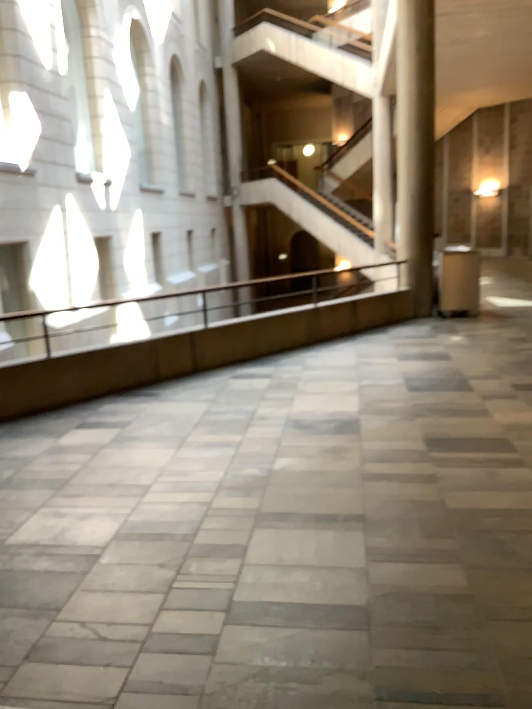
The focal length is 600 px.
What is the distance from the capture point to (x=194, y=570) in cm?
287

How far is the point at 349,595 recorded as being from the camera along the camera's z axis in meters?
2.62

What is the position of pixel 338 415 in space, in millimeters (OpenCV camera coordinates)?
(612, 574, 4977)

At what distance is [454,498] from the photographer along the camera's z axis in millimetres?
3430

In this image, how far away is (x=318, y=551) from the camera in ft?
9.75

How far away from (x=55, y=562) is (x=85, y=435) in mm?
1890

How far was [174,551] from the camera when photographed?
10.00 feet

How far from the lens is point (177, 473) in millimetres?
3994

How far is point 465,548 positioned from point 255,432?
210 centimetres

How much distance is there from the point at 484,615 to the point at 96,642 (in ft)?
5.18

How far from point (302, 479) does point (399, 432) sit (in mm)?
1079

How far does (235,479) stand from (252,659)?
1.64 meters

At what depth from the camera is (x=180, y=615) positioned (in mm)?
2545

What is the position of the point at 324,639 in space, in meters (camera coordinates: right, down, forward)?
(0.23, 1.16, 2.35)

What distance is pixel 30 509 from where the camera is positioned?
11.7 ft

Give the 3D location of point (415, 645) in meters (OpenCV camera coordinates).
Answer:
(0.58, 1.15, 2.30)

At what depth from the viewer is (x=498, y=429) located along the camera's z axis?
4500mm
